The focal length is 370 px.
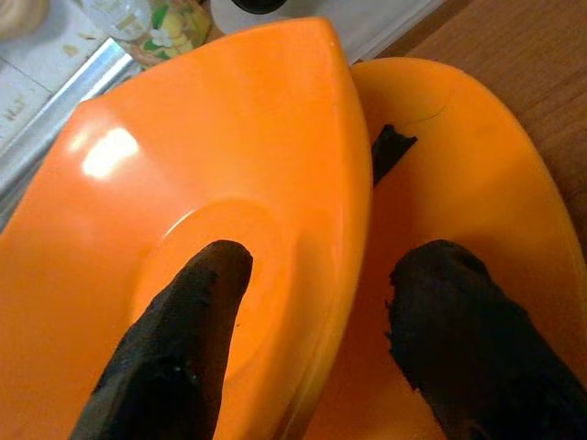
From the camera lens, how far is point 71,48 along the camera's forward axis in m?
0.444

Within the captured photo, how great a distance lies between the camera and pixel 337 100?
9.6cm

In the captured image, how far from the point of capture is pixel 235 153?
0.175 m

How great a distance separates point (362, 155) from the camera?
0.287ft

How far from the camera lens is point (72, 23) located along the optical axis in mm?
427

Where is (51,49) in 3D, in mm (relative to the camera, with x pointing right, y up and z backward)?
(-290, 198, -440)

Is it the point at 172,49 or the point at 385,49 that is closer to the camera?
the point at 385,49

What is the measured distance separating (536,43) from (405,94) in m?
0.055

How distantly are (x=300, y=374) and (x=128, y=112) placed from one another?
175 mm

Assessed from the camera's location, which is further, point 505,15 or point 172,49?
point 172,49

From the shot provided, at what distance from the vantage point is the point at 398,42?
0.183 m

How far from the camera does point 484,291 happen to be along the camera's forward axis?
0.233ft

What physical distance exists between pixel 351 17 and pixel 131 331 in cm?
18.9

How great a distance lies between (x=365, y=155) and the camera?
0.288 feet

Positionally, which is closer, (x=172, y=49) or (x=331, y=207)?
(x=331, y=207)

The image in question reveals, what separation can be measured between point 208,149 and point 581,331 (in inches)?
6.28

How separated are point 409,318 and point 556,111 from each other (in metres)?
0.102

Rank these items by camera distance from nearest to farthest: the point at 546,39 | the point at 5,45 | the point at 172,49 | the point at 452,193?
the point at 452,193
the point at 546,39
the point at 172,49
the point at 5,45

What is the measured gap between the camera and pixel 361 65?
0.566 feet

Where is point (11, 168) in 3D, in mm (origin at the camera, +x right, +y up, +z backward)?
(-372, 61, -484)

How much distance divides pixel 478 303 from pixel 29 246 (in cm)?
21.0

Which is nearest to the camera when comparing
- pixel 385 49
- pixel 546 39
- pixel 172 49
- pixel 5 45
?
pixel 546 39

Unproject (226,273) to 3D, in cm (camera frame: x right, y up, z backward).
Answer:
(-1.6, -1.4, -8.6)
